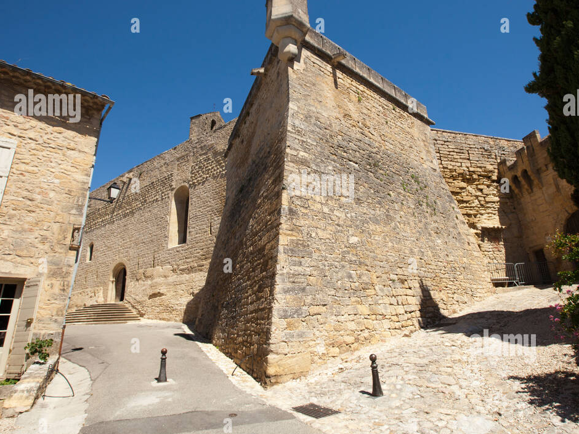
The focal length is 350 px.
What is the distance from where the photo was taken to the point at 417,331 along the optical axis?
8.27 m

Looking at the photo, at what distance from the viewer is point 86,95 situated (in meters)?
8.37

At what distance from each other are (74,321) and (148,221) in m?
6.25

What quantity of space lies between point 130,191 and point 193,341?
15141 millimetres

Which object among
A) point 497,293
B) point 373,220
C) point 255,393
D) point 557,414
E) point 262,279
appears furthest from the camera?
point 497,293

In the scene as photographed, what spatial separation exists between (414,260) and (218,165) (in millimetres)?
11550

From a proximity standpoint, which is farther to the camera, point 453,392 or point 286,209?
point 286,209

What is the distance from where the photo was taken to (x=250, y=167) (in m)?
11.2

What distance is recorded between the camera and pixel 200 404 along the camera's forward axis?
528 cm

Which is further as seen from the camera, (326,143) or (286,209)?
(326,143)

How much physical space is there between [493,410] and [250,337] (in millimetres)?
4431

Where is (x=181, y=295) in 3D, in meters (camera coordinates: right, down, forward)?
(-4.77, 3.50, 16.26)

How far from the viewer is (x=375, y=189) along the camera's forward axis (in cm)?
954

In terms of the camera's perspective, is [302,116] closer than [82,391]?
No

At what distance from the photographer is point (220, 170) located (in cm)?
1749

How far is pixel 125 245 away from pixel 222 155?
26.9ft

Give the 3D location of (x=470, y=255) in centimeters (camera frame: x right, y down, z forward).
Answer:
(619, 132, 1145)

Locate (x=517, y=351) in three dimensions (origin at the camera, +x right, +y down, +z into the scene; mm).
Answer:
(3953, 2327, 5747)

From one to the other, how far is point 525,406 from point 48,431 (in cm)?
565

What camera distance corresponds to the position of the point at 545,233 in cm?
1223

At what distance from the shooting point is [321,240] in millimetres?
7443

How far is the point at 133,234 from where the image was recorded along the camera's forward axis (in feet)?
68.7

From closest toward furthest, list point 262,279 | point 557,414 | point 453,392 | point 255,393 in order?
point 557,414 → point 453,392 → point 255,393 → point 262,279
